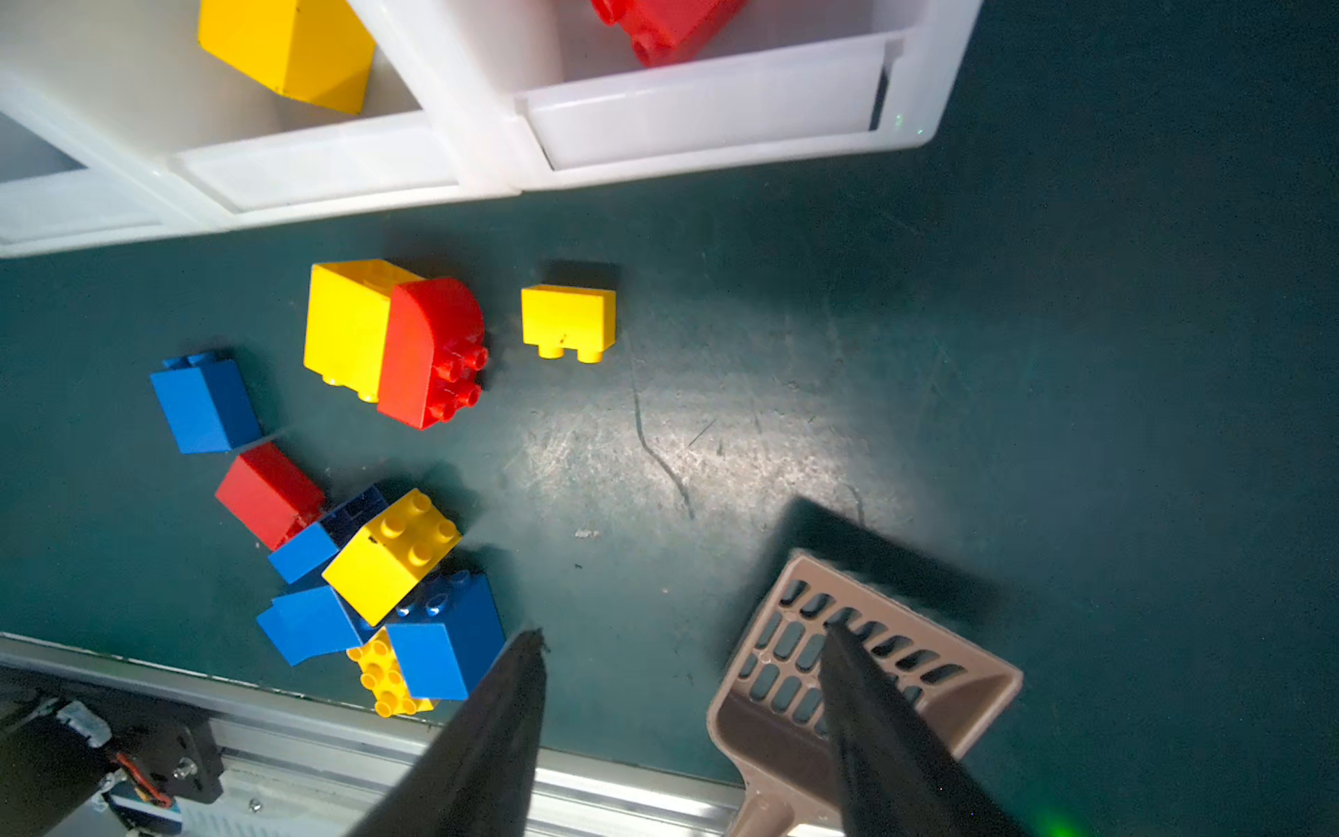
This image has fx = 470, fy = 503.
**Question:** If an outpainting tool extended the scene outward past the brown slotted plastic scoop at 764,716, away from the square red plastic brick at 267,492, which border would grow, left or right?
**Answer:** right

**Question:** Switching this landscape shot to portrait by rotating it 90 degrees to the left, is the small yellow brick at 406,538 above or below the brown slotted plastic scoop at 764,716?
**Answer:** below

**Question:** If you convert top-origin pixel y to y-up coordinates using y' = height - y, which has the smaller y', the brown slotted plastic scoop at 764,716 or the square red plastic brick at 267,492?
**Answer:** the brown slotted plastic scoop

